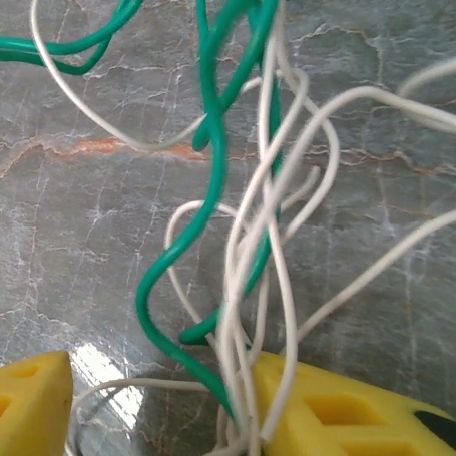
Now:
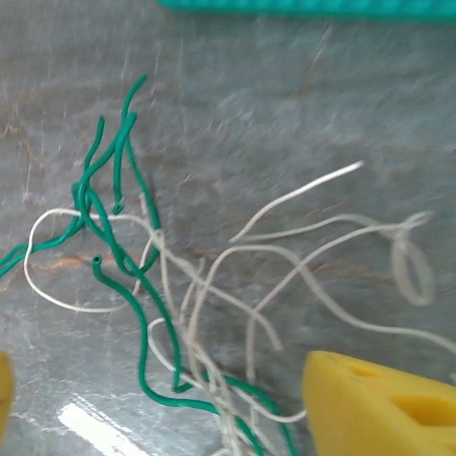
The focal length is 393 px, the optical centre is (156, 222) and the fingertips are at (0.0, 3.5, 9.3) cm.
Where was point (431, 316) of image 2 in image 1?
out of view
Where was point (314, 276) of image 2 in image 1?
out of view
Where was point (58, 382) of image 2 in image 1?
[48, 321]
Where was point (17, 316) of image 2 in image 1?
[10, 216]
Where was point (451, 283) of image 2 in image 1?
out of view
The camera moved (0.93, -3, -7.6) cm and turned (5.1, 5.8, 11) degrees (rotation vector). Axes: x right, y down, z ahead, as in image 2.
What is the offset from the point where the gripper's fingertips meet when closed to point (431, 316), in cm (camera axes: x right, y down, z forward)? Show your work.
In image 1: out of view, so can't triangulate
Depth by eye ≈ 14.2 cm
Right of the camera ≈ 10.1 cm
Down from the camera ≈ 3.4 cm
Offset = (right, down, depth) − fingertips = (10.1, 3.4, 14.2) − (0.0, 3.5, 9.3) = (10.1, -0.1, 4.9) cm
Would the fingertips close on that exact spot? no
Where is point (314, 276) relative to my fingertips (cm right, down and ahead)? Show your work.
In image 1: out of view, so can't triangulate
Depth by eye ≈ 16.1 cm
Right of the camera = (x − centre x) × depth ÷ focal length = (314 − 156) × 16.1 ÷ 393 = 6.5 cm
Down from the camera = (y − centre y) × depth ÷ focal length = (276 − 222) × 16.1 ÷ 393 = 2.2 cm
Offset = (right, down, depth) − fingertips = (6.5, 2.2, 16.1) − (0.0, 3.5, 9.3) = (6.5, -1.3, 6.8) cm
Would the fingertips close on that exact spot? no
